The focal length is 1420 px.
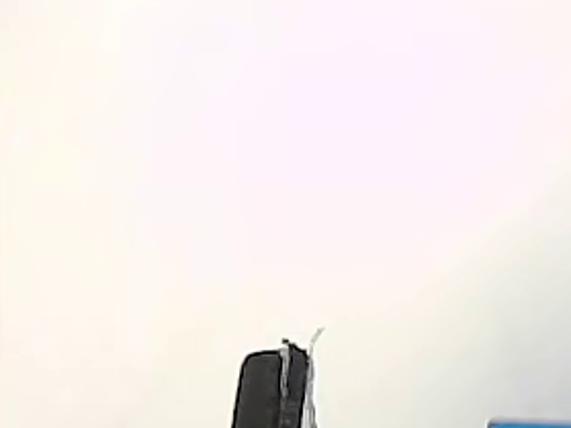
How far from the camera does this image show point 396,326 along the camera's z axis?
7.73 inches

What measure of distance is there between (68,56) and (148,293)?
0.144 feet

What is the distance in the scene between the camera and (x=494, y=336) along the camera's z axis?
0.19m

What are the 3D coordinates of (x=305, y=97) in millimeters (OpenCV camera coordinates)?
(3, -18, 213)

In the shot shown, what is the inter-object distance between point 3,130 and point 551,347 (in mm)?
92

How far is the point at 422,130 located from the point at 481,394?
1.64 inches

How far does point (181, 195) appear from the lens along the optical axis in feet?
0.69

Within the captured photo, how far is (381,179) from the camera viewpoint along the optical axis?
8.11 inches

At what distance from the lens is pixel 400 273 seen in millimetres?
200

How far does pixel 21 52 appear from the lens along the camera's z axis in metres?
0.23

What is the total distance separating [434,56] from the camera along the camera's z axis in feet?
0.70

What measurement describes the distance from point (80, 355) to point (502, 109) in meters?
0.07

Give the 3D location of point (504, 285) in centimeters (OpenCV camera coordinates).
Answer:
(3.0, 1.0, 19.6)

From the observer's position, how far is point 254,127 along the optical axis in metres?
0.21

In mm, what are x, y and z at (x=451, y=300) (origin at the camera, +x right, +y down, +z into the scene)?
(23, 12, 197)

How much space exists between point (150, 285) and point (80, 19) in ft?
0.16

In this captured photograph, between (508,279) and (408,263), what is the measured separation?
1.4cm

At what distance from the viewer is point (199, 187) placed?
21.0 centimetres
